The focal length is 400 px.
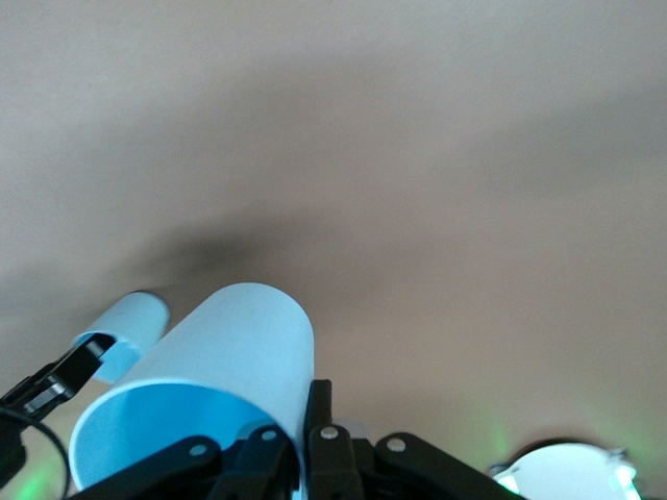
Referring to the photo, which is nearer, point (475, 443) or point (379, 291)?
point (379, 291)

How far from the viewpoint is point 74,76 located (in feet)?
1.16

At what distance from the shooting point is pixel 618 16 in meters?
0.31

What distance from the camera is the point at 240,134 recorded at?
14.64 inches

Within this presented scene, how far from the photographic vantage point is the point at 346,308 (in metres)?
0.47

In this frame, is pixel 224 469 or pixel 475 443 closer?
pixel 224 469

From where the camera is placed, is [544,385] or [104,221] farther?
[544,385]

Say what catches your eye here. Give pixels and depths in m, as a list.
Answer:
- cup [219, 359]: 0.132 m

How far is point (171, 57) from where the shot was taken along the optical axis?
1.119 ft

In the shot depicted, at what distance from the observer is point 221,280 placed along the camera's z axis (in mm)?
458

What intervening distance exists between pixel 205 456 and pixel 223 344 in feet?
0.14

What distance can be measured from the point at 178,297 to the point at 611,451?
0.63 meters

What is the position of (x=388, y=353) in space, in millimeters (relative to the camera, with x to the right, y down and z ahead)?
(65, 127, 500)

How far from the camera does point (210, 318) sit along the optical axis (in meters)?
0.16

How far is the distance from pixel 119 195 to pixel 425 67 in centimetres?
32.1

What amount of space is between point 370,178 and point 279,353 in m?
0.26

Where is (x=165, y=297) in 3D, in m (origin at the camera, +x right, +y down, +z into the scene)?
(-0.201, 0.054, 0.472)

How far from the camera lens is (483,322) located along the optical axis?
0.47 meters
